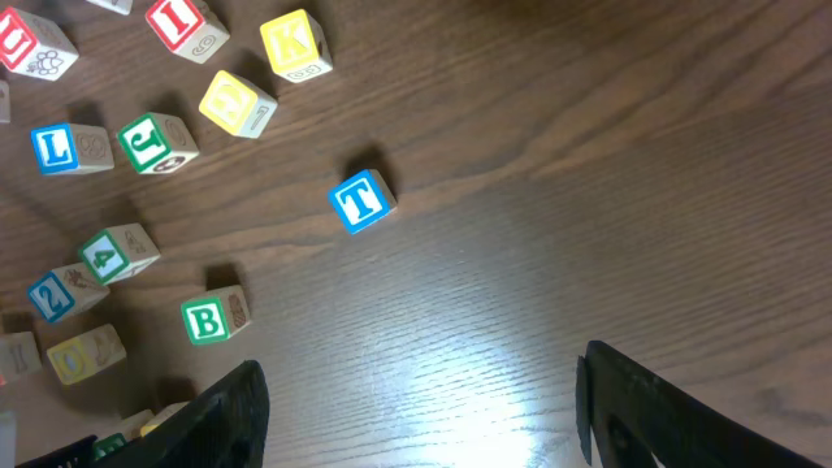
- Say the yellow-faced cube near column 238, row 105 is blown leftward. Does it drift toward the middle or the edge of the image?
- The edge
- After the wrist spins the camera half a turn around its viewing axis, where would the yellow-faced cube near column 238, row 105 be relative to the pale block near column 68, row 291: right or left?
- Left
